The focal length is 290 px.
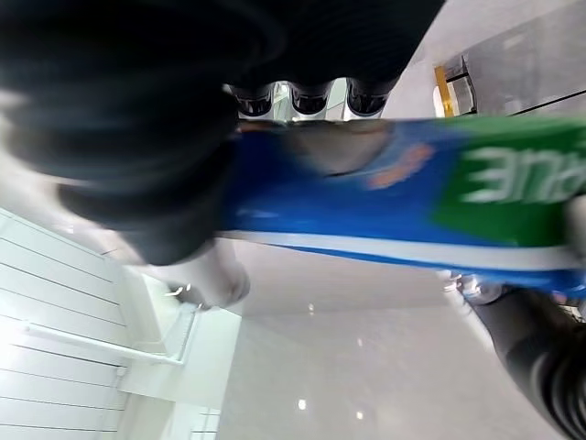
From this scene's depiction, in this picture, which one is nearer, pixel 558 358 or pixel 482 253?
pixel 482 253

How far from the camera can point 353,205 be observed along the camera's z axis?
0.084m

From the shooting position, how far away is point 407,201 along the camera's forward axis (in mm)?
84

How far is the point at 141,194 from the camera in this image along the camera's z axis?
62 millimetres

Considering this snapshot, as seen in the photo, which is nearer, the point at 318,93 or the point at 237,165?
the point at 237,165

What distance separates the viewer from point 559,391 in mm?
262

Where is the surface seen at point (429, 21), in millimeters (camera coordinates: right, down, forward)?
(40, -56, 76)

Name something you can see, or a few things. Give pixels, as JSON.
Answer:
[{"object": "tube", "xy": [412, 211]}]

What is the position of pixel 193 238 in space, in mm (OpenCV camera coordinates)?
(-24, 1, 80)

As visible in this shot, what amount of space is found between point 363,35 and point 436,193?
4.7 centimetres

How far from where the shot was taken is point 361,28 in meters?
0.072

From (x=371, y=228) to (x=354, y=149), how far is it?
0.025m

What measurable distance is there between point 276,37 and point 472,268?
0.266ft

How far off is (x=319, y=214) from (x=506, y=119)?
6.4cm

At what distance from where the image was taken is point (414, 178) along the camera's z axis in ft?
0.278

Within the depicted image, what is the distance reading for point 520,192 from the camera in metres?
0.079

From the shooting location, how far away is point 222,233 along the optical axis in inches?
3.59

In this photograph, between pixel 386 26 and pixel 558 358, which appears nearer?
pixel 386 26
